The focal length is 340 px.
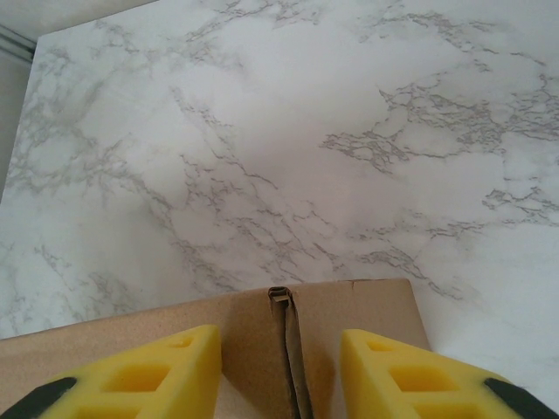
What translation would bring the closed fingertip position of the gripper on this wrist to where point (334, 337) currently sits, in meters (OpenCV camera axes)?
(0.015, 0.000, 0.005)

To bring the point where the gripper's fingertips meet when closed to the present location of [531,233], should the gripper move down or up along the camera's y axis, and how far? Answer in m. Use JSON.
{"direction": "up", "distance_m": 0.024}

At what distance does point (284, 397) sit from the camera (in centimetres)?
8.1

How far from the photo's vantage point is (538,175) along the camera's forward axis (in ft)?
0.626

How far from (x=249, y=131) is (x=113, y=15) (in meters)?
0.308

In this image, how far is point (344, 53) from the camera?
0.264 meters

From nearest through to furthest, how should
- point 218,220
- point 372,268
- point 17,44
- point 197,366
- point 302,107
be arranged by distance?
point 197,366 → point 372,268 → point 302,107 → point 218,220 → point 17,44

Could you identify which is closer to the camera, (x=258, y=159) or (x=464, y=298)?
(x=464, y=298)

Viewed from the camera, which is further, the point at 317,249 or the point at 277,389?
the point at 317,249

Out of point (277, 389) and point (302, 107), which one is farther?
point (302, 107)

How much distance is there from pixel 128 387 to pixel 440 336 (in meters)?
0.189

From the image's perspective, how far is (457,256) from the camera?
8.12 inches

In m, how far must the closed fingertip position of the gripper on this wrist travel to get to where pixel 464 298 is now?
0.154

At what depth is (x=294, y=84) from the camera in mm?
284

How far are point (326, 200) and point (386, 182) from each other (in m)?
0.045

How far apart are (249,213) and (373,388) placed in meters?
0.233

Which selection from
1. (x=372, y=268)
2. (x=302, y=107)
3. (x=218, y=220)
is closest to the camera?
(x=372, y=268)

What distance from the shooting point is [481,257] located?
7.85 inches

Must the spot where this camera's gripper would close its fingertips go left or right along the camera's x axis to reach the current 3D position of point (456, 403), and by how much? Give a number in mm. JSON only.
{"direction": "right", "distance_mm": 29}

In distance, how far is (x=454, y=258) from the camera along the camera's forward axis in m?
0.206

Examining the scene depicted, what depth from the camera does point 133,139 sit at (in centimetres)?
38.8

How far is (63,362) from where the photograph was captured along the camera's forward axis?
0.392 feet

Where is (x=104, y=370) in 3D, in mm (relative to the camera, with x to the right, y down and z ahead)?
(-34, 31, 66)

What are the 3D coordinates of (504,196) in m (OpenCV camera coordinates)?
(0.131, -0.009, 0.198)

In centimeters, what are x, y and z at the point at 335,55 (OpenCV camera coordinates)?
(4.4, -12.3, 26.8)

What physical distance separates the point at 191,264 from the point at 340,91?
19.6cm

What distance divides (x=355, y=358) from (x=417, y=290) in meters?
0.155
